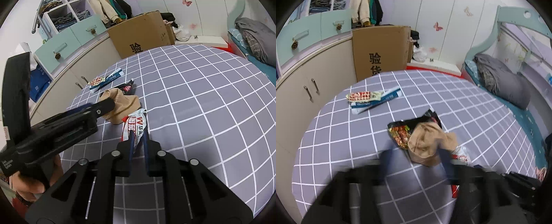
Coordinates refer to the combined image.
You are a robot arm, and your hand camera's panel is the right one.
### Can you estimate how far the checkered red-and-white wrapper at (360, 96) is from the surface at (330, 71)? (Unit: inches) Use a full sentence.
The distance from the surface at (330, 71) to the checkered red-and-white wrapper at (360, 96) is 26.5 in.

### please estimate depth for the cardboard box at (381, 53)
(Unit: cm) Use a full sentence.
The cardboard box at (381, 53) sits 71.2 cm from the camera.

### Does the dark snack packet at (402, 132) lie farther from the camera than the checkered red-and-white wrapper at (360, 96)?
no

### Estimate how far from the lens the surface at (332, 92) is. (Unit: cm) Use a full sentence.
In this image, the depth of the surface at (332, 92) is roughly 61.0 cm.

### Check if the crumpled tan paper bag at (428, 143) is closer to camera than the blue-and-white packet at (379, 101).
yes

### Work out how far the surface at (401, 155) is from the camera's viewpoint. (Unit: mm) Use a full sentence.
Measured from the camera, the surface at (401, 155) is 134 mm away.

